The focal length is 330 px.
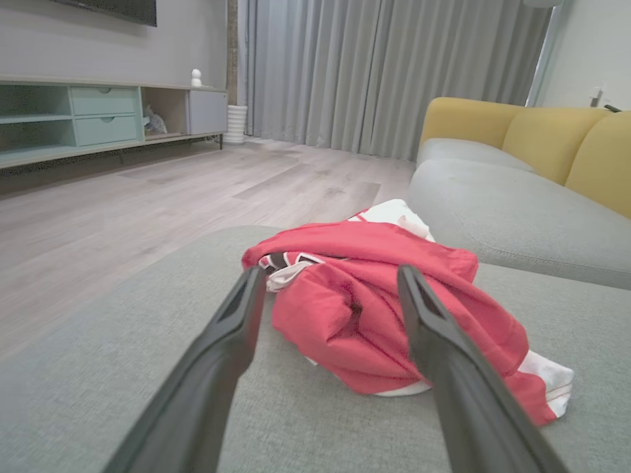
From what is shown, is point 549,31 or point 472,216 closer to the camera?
point 472,216

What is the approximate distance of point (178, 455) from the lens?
0.183ft

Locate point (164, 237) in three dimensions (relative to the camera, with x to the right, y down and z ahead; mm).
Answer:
(-564, 6, 1253)

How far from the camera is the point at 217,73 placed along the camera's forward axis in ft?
10.467

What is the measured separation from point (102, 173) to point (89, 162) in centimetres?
33.4

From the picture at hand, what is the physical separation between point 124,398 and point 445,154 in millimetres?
1887

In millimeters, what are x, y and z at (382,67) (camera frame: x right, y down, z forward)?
(673, -1705, 3333)

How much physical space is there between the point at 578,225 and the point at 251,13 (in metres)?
3.817

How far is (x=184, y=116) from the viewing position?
2422 millimetres

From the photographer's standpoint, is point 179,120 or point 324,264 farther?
point 179,120

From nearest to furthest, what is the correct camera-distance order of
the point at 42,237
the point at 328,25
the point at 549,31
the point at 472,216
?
the point at 472,216
the point at 42,237
the point at 549,31
the point at 328,25

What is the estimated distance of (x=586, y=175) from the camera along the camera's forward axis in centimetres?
127.6

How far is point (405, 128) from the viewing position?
346.7cm

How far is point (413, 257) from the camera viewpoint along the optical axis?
23.5cm

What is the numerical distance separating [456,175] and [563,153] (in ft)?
2.539

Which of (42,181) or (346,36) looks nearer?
(42,181)

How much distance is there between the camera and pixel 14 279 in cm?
92.5

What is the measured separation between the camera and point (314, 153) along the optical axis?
128.92 inches

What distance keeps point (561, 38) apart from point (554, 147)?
1667mm

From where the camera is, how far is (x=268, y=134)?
385.5 centimetres

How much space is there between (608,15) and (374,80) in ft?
6.377

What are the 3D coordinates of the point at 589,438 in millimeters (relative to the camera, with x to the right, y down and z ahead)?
(175, 129, 190)

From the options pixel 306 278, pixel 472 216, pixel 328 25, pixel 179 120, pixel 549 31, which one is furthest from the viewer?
pixel 328 25
